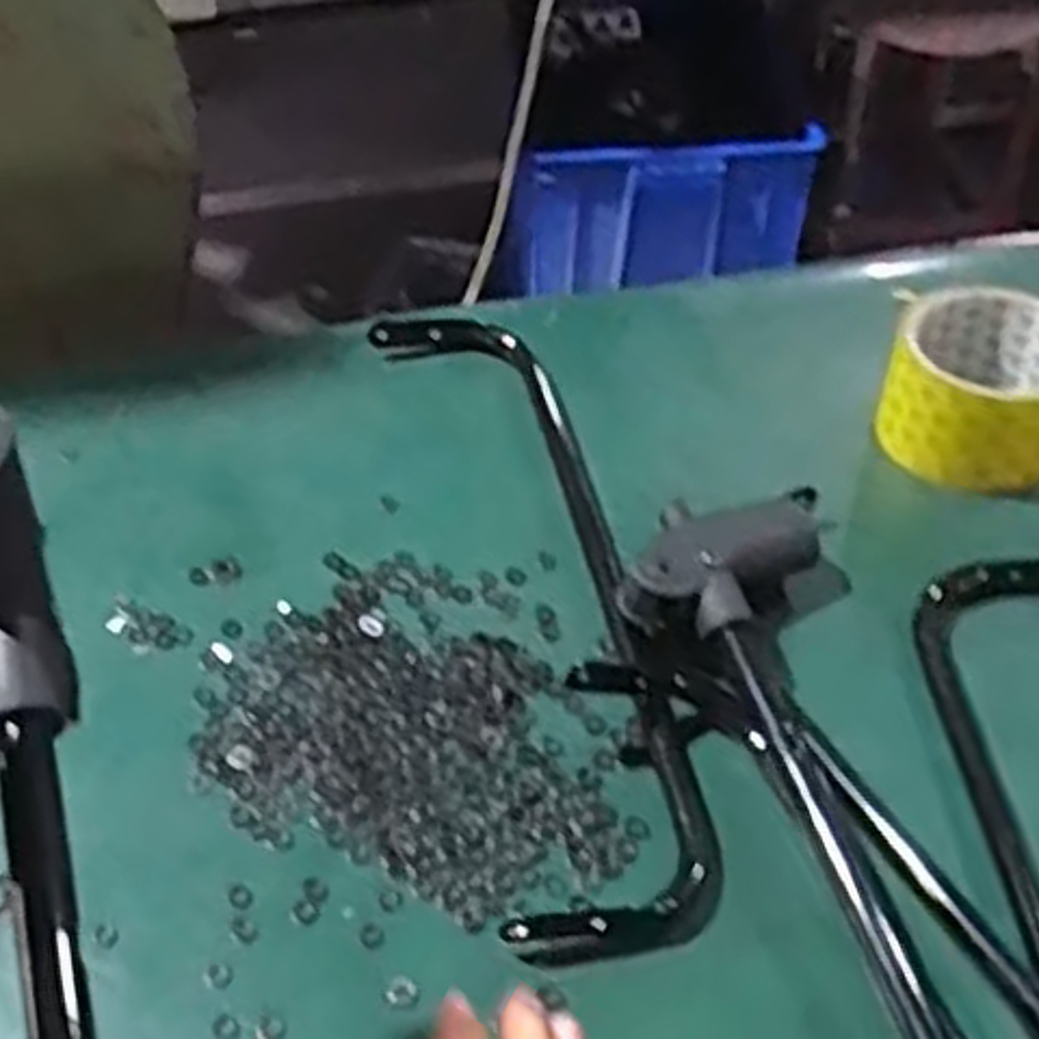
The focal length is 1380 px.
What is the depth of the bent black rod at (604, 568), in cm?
62.4
